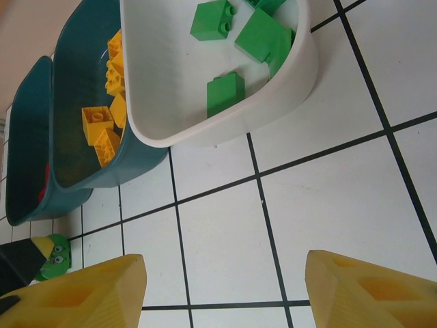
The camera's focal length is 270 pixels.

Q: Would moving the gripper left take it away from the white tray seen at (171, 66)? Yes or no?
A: No.
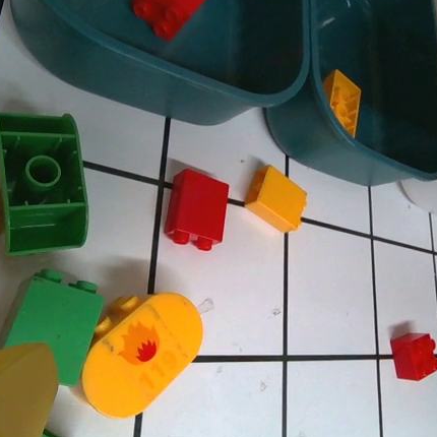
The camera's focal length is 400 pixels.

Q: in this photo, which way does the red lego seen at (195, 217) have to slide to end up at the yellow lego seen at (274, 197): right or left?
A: right
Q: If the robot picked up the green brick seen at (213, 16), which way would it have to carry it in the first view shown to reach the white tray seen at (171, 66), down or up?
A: down
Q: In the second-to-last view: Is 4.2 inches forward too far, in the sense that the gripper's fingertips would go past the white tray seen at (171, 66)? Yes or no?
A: No.
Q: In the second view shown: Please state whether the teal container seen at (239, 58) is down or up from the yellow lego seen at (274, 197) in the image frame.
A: up
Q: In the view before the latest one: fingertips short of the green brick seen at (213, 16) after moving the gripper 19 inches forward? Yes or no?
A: No.
